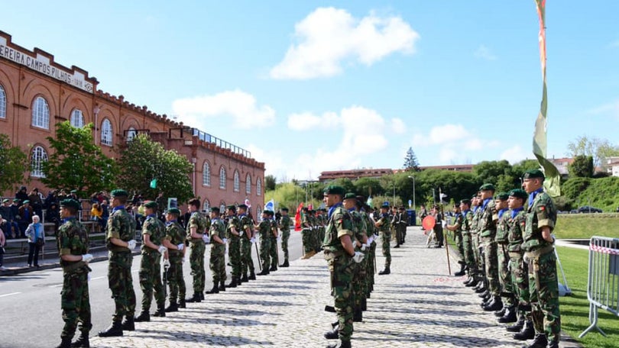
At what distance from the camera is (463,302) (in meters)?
10.2

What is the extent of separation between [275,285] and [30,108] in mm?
27455

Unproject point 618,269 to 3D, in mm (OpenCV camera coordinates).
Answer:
(4308, 1326, 6887)

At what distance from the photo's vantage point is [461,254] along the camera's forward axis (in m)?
14.3

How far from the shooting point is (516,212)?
752 centimetres

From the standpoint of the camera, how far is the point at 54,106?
35.2 meters

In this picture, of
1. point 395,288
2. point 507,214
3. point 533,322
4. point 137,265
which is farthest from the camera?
point 137,265

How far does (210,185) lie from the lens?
2013 inches

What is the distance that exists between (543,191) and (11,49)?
33.5 meters

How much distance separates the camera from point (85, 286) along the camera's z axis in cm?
690

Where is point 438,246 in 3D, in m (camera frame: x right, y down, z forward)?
(6.69, 3.79, 25.66)

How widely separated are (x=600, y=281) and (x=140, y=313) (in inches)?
302

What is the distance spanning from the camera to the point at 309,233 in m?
19.9

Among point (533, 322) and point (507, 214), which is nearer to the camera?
point (533, 322)

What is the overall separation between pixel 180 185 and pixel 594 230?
41.4 m

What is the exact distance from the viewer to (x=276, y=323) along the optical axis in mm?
8211

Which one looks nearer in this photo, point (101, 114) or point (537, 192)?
point (537, 192)

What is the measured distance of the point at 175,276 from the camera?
9.62 m

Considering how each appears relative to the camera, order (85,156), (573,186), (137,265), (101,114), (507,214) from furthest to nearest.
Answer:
(573,186) > (101,114) > (85,156) > (137,265) > (507,214)

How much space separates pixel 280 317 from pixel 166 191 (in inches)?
1239

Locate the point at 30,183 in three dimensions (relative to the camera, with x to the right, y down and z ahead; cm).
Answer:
(-1685, 58, 2981)

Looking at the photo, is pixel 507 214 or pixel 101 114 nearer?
pixel 507 214

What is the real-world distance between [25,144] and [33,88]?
12.9 feet
